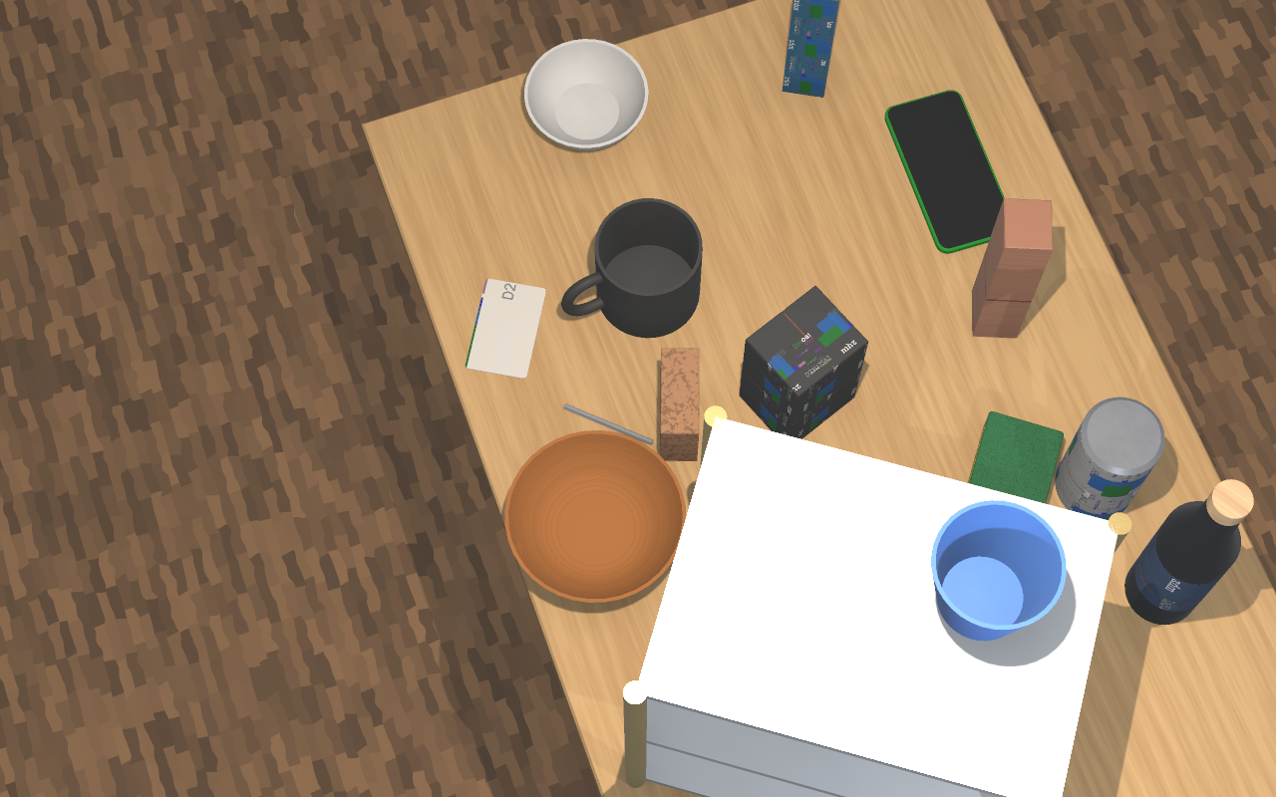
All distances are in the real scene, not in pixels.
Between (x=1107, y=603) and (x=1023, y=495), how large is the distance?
11.1 cm

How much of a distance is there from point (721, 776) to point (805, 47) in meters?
0.629

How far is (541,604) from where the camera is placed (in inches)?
69.75

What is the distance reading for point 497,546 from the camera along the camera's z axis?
258.9 centimetres

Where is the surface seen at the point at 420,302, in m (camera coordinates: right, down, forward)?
(-0.273, -0.121, 2.706)

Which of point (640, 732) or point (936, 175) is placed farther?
point (936, 175)

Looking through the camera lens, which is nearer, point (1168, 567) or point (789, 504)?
point (789, 504)

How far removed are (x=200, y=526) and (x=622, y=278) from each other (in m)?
0.923

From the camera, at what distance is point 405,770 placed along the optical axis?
249.0 centimetres

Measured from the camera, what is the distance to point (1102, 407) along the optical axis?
170.4cm

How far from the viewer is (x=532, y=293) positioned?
1.873m

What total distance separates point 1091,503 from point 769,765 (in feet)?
1.233

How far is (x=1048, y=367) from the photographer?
6.064 feet

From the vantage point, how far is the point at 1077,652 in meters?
1.466

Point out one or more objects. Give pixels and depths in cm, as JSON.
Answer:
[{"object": "card", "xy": [505, 328], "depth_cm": 186.1}]

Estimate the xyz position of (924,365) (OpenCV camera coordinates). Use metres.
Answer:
(0.245, -0.029, 1.849)

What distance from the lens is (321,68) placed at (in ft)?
9.282

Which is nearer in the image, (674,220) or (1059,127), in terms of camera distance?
(674,220)
